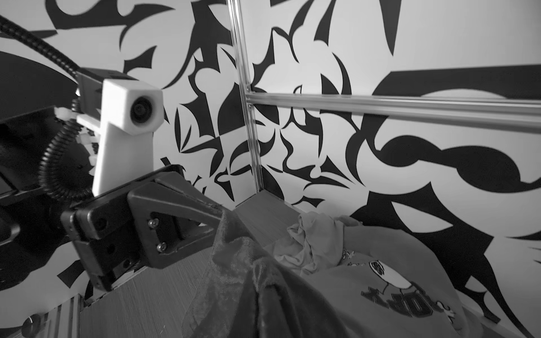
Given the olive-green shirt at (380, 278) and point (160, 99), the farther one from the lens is the olive-green shirt at (380, 278).
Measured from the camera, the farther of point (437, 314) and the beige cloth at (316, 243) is the beige cloth at (316, 243).
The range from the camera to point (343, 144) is 54.2 cm.
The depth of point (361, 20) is 39.6 cm.
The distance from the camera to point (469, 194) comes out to 36.8 cm.
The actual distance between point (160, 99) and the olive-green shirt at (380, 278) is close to 50.4 cm.
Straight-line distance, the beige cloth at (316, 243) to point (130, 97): 53.6 cm.
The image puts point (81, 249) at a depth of 13.4 cm.
